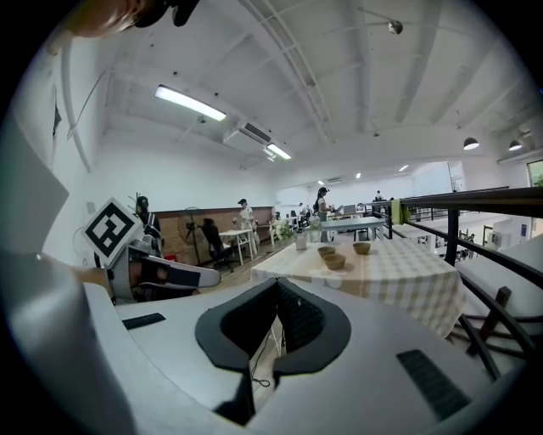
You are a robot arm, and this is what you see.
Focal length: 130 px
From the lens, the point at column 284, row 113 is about 2.6 metres away.
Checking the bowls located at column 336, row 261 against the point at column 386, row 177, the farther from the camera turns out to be the point at column 386, row 177.
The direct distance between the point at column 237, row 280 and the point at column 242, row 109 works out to 3.5 metres.
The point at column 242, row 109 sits 2.3 metres from the camera.
